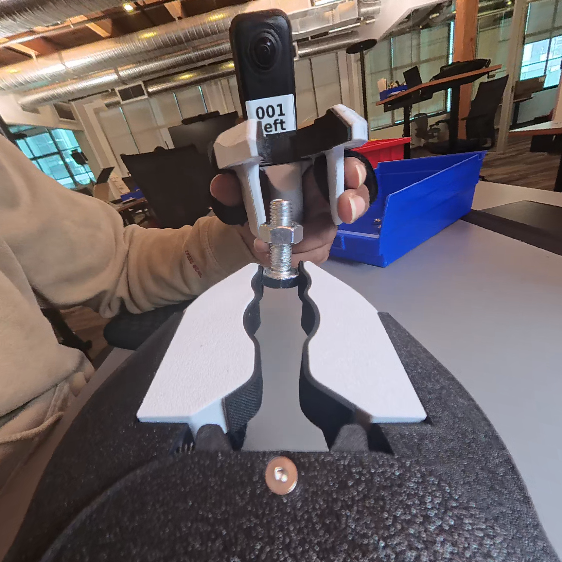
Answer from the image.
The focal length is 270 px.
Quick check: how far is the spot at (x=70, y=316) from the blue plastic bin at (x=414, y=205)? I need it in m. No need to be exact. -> 2.86 metres
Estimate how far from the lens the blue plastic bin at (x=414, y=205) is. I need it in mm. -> 378 millimetres
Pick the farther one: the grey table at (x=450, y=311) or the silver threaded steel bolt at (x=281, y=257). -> The grey table
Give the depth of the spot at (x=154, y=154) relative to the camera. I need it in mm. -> 1217 millimetres
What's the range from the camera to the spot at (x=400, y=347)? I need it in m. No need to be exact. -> 0.08 metres
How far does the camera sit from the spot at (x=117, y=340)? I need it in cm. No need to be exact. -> 34 centimetres
